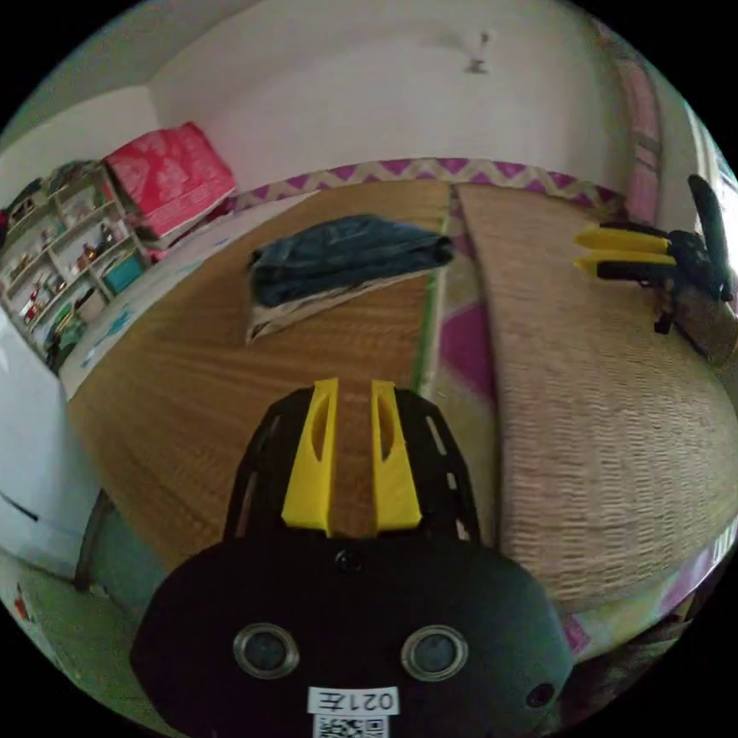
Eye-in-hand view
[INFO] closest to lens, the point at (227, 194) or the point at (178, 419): The point at (178, 419).
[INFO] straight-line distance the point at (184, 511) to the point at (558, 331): 0.604m.
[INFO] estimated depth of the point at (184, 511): 0.205m.
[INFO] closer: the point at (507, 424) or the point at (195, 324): The point at (507, 424).
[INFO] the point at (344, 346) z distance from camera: 0.351m.
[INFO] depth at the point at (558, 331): 0.328m.
